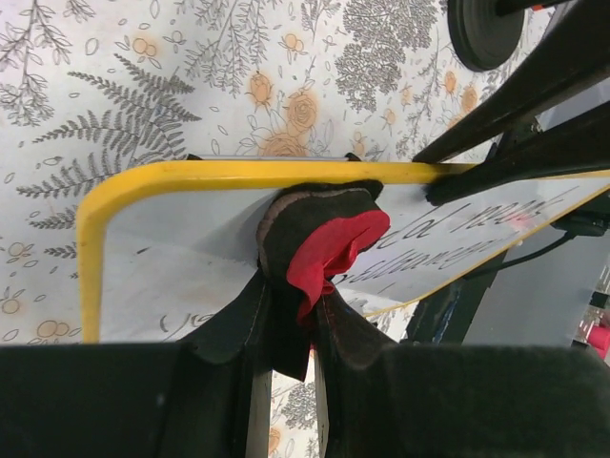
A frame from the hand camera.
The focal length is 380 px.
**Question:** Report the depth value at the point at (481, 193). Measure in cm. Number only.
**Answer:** 16

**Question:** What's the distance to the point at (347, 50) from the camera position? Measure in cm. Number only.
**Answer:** 31

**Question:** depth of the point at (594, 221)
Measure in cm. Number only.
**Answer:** 36

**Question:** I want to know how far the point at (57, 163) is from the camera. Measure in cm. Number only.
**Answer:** 21

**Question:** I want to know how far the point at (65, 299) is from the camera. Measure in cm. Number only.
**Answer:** 23

